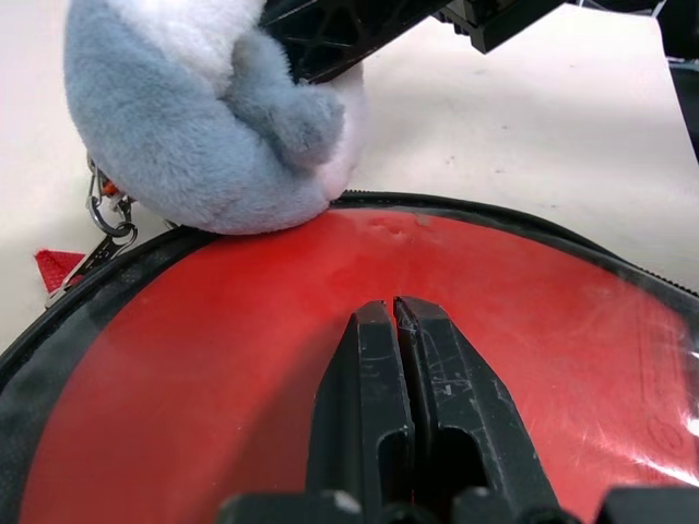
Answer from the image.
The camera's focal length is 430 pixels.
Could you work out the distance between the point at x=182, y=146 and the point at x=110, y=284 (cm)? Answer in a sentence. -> The distance of the point at x=182, y=146 from the point at x=110, y=284 is about 4.7 centimeters.
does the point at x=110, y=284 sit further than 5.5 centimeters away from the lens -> yes
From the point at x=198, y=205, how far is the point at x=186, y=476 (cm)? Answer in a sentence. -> The Euclidean distance from the point at x=198, y=205 to the point at x=186, y=476 measures 6.4 centimeters.
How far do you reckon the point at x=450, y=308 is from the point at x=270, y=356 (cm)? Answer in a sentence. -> The point at x=450, y=308 and the point at x=270, y=356 sit about 4.9 centimeters from each other.
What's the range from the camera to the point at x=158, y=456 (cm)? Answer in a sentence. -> The point at x=158, y=456 lies at roughly 8.8 centimeters from the camera.
